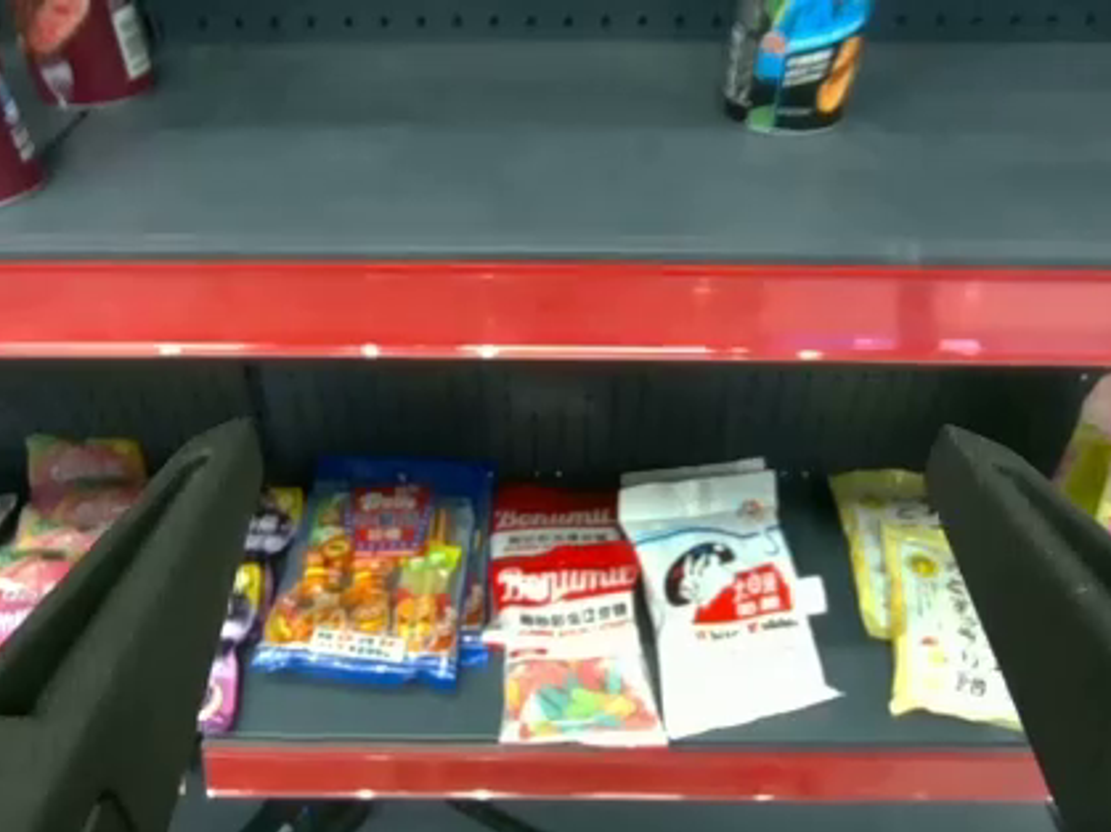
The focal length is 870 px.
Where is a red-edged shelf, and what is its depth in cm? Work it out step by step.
Position in the image: (481, 303)
Edges: (665, 360), (666, 267)
Size in the image = sqrt((666 - 665)^2 + (360 - 267)^2) = 93 px
True size: about 3.8 cm
Distance = focal length * true size / size in the image = 870 * 3.8 / 93 = 35.5 cm
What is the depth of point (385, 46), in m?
0.577
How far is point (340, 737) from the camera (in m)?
0.658
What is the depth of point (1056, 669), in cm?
9.6
